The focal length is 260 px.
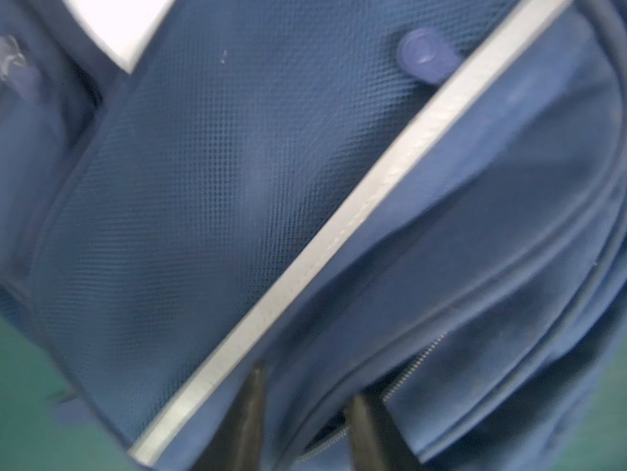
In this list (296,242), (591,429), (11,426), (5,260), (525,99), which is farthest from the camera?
(11,426)

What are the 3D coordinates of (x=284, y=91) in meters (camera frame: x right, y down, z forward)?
(-0.009, -0.041, 0.080)

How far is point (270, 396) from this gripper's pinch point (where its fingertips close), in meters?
0.01

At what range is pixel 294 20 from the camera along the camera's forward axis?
2.94 inches

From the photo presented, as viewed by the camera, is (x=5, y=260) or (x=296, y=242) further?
(x=5, y=260)

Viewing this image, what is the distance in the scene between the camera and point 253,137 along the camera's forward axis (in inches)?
3.40

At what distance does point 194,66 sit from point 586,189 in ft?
0.39

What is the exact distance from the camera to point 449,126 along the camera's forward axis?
70 mm

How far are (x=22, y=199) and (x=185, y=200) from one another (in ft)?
0.29

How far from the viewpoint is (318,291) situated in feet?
0.32

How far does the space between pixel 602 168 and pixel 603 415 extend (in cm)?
20.1

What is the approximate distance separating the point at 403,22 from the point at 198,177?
7.8 cm

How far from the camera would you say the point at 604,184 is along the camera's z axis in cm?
6.9

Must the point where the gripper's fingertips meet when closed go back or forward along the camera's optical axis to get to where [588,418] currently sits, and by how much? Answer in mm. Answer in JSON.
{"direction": "forward", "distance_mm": 84}

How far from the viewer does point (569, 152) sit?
70 mm

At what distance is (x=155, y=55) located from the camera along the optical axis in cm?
8.7

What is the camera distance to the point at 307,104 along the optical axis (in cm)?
8.0

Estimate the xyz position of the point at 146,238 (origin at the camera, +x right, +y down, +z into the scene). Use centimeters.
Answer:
(-6.7, 0.1, 10.4)

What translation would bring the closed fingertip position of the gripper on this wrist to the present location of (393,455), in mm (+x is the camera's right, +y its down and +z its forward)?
(21, -5, -37)

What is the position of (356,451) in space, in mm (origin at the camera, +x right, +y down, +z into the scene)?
(12, 56, 75)

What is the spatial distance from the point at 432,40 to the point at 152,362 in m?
0.15

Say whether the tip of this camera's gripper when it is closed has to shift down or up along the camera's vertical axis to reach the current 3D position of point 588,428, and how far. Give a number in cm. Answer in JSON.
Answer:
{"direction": "down", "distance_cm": 6.9}

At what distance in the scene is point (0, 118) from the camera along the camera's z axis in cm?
10.7

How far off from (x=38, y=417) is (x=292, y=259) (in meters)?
0.32

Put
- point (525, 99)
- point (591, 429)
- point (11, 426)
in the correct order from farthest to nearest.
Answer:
point (11, 426), point (591, 429), point (525, 99)

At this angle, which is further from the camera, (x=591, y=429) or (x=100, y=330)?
(x=591, y=429)

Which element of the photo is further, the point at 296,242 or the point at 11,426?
the point at 11,426
